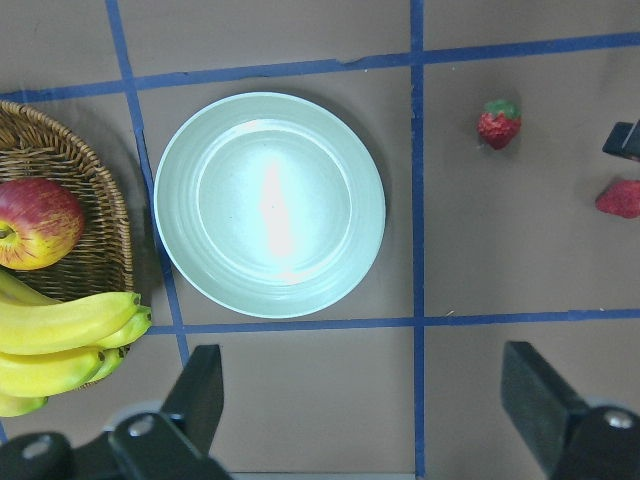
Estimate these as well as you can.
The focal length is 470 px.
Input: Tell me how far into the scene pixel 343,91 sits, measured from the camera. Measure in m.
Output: 0.379
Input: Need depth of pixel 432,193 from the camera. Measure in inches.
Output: 15.8
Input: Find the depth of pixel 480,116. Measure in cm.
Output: 37.8
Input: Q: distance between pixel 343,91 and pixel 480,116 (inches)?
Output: 4.4
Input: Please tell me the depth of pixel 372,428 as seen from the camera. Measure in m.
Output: 0.494
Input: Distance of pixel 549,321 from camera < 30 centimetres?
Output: No.
